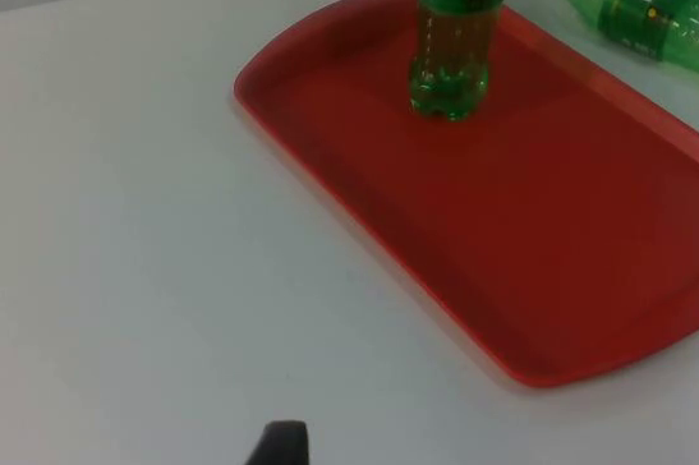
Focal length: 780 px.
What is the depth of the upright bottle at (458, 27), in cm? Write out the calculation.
True span ~ 5.3 cm
Endpoints: (418, 24), (493, 31)
Apparent span = sqrt((493 - 418)**2 + (31 - 24)**2) = 75 px
Depth = focal length * true span / apparent span = 780 * 5.3 / 75 = 55.1 cm
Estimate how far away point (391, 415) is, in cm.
43.9
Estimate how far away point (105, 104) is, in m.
0.62
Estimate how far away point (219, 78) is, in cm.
64.1
